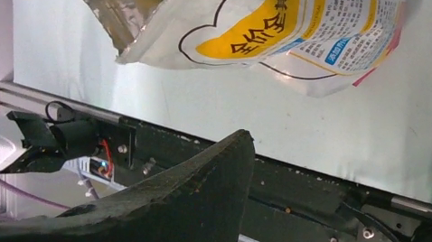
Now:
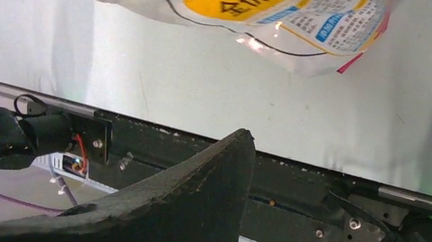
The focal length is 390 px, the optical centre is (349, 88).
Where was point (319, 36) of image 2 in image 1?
[328, 59]
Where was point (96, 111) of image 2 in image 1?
[121, 117]
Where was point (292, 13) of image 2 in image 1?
[299, 44]
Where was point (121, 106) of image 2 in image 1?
[144, 113]
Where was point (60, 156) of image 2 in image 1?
[87, 160]
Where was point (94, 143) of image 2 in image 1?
[119, 148]
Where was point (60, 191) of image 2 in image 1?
[87, 193]
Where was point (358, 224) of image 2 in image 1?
[371, 233]
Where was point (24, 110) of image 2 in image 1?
[55, 116]
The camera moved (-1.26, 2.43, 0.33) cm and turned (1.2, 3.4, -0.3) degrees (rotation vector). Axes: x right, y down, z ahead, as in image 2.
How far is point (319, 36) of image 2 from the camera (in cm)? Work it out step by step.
Same point in image 1: (328, 59)
Lens distortion: small
Without the rotation = (328, 59) rotated by (-1.2, -3.4, 0.3) degrees = (305, 67)
Parallax in y = 67 − 36 = 31 px
Pixels from centre = 67 − 88 = -21 px
Depth = (focal length × move down − pixels from centre × move ahead) ÷ parallax = (390 × 2.43 − (-21) × 0.33) ÷ 31 = (947.7 − (-6.93)) ÷ 31 = 954.63 ÷ 31 = 30.8 cm
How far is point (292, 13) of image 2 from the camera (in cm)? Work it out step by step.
Same point in image 1: (299, 44)
Lens distortion: small
Without the rotation = (299, 44) rotated by (-1.2, -3.4, 0.3) degrees = (276, 52)
Parallax in y = 52 − 13 = 39 px
Pixels from centre = 52 − 88 = -36 px
Depth = (focal length × move down − pixels from centre × move ahead) ÷ parallax = (390 × 2.43 − (-36) × 0.33) ÷ 39 = (947.7 − (-11.88)) ÷ 39 = 959.58 ÷ 39 = 24.6 cm
